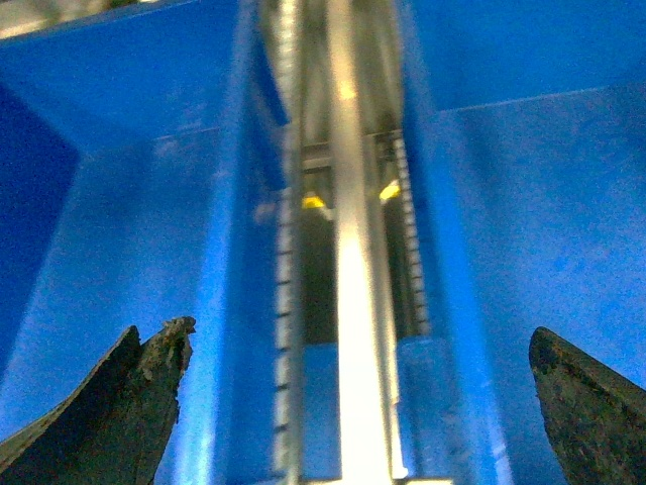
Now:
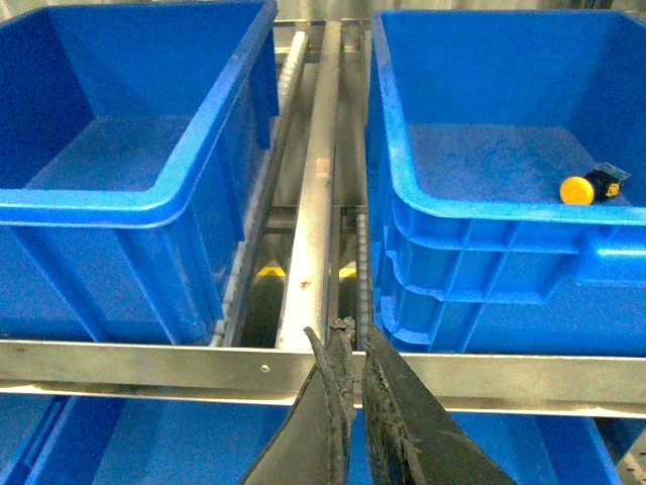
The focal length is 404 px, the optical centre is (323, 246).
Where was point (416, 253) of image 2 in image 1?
out of view
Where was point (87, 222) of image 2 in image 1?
out of view
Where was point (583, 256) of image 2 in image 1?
out of view
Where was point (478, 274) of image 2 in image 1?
out of view
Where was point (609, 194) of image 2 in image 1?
out of view
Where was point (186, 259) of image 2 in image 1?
out of view
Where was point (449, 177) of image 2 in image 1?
[518, 204]
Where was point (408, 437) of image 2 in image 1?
on the gripper
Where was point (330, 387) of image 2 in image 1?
on the gripper
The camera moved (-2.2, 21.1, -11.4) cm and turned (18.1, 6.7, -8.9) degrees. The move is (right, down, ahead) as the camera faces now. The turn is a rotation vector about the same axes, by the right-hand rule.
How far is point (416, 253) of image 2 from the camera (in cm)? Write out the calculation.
In image 1: out of view, so can't triangulate
Depth ≈ 25.6 cm
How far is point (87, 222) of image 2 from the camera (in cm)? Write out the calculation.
In image 1: out of view, so can't triangulate
Depth ≈ 23.3 cm
